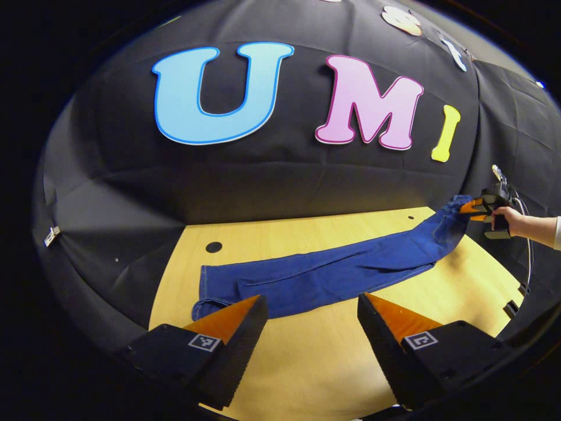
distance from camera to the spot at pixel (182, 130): 0.382 m.
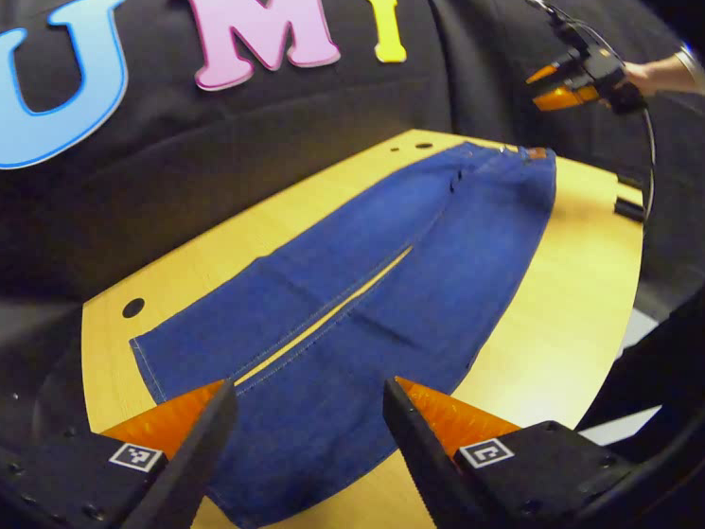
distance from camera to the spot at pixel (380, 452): 0.216 m.
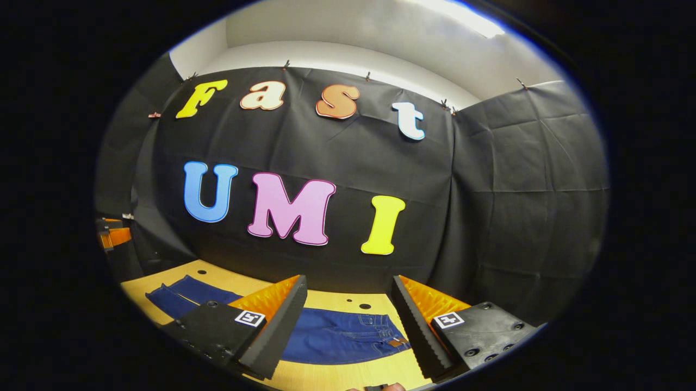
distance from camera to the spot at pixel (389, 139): 0.706 m.
